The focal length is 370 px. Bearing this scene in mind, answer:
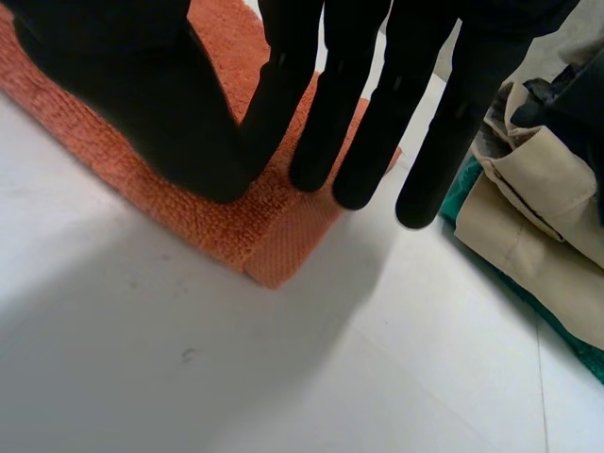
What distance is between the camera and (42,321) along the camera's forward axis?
99 millimetres

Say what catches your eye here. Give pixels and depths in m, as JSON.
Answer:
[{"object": "towel", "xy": [218, 236], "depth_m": 0.138}]

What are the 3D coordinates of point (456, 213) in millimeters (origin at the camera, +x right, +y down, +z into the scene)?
(97, -6, 229)

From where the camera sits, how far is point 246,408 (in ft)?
0.364

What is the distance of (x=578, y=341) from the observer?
0.205 metres

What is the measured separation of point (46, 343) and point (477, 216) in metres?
0.200

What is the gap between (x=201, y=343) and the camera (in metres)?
0.116

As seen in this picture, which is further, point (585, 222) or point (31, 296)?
point (585, 222)

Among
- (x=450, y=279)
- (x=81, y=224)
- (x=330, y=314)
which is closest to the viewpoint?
(x=81, y=224)

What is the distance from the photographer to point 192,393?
10.7 cm

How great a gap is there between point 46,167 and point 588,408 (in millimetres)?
266

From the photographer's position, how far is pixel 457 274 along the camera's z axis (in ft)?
0.683

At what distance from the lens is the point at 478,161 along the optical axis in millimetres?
226

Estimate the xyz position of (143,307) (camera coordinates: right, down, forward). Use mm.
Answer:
(-47, 26, 114)

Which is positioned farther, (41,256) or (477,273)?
(477,273)

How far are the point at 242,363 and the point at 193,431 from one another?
2.4 cm

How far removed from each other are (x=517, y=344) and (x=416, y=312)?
67mm

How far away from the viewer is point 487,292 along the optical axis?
0.209m
